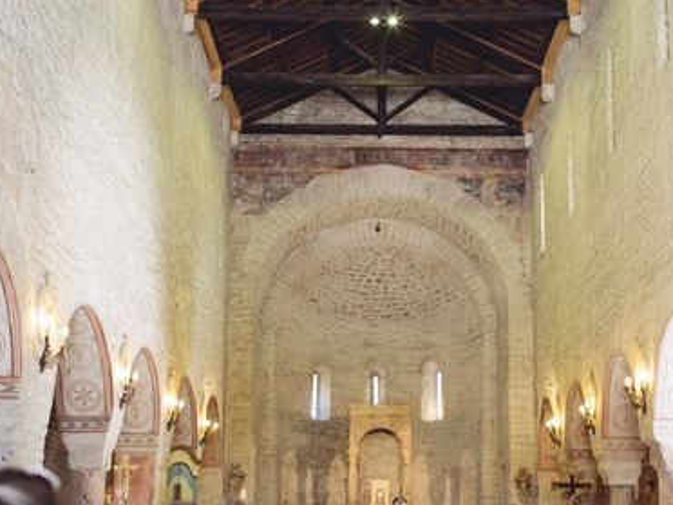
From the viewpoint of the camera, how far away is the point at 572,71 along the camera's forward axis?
668 inches

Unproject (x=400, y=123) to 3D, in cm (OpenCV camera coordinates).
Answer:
(121, -241, 2155)

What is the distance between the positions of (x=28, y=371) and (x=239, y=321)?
1157 centimetres

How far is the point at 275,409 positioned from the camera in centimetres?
2347

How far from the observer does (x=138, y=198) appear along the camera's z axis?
44.3ft

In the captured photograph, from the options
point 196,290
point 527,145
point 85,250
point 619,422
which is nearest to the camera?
point 85,250

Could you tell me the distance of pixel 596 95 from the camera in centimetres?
1522

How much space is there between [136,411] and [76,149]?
4.99m

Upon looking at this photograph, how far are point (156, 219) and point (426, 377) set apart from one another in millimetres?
11602

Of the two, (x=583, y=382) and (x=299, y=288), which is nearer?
(x=583, y=382)

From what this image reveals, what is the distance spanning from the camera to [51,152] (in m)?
10.1

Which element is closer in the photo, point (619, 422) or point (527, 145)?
point (619, 422)

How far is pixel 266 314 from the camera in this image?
2286cm

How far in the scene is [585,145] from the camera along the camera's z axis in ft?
52.4

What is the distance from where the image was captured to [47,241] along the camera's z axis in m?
10.00

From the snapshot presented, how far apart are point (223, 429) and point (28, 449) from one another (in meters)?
11.1

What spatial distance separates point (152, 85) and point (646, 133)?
6.02 meters

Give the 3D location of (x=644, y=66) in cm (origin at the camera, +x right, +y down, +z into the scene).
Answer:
(336, -203, 1242)

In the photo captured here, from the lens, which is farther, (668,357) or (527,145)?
(527,145)

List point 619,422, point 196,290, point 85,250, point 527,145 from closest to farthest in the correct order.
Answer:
point 85,250, point 619,422, point 196,290, point 527,145

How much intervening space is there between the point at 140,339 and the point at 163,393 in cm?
154

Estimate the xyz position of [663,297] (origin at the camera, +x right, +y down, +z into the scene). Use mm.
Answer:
(3363, 464, 11626)

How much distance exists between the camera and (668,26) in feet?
37.7
